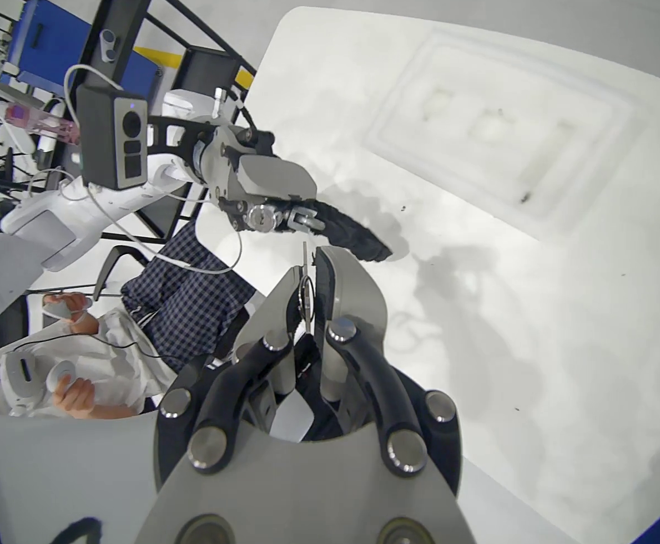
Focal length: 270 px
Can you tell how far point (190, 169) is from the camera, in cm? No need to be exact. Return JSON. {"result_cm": 27}
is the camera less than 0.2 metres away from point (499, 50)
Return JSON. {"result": false}
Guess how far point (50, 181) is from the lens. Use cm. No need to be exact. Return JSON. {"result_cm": 88}
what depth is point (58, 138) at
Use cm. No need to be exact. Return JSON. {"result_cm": 73}
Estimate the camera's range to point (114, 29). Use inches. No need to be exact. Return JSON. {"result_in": 26}
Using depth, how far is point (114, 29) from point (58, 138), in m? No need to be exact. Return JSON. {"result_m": 0.38}
